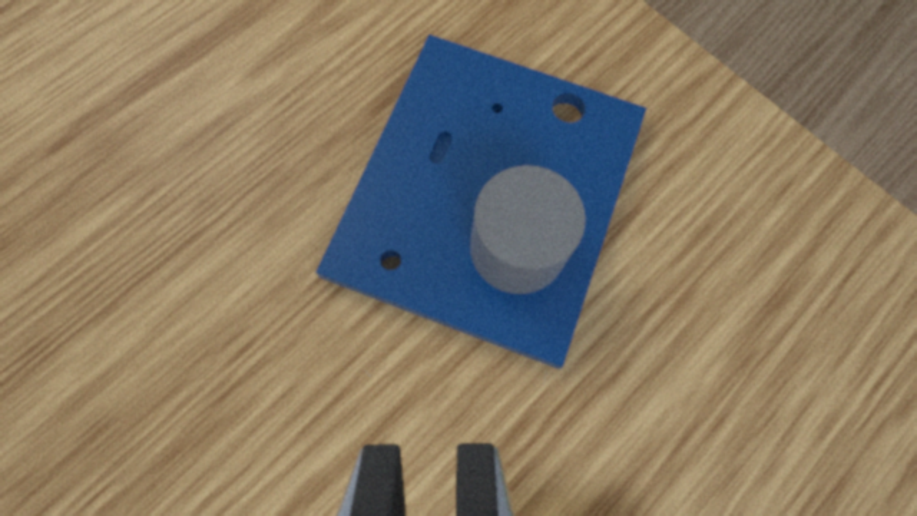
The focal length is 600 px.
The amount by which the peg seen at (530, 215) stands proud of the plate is 40 mm.
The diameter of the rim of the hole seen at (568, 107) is 17 mm.
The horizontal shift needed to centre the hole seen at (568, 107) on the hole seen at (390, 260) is 121 mm.
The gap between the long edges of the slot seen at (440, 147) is 7 mm.
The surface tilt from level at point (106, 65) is 0°.
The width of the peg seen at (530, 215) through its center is 46 mm.
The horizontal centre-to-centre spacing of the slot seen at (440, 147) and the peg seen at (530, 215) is 64 mm.
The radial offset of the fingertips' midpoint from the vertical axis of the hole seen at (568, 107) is 186 mm.
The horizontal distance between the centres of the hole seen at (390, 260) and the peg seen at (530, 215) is 60 mm.
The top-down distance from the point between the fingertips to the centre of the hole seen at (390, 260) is 93 mm.
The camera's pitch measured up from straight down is 18°.
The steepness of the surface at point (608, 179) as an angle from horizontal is 0°.
